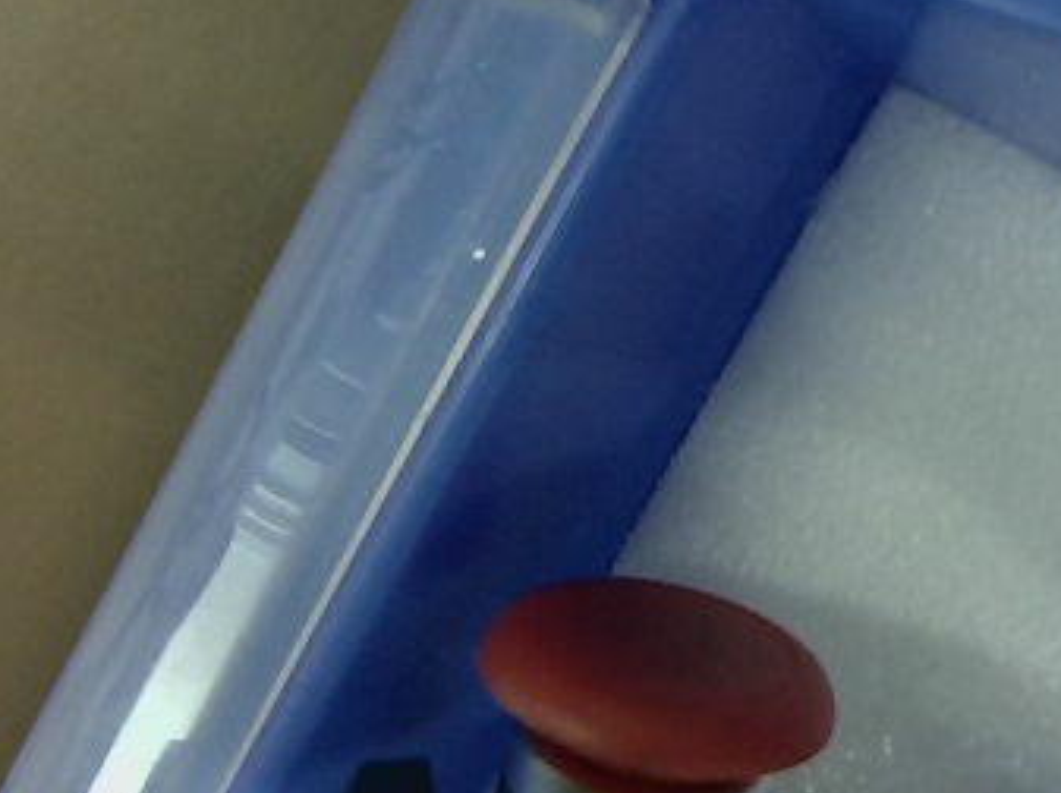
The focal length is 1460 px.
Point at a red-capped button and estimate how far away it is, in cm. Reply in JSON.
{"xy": [656, 690], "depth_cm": 14.5}
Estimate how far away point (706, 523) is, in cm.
18.4
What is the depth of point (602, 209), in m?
0.148
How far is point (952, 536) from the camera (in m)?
0.183
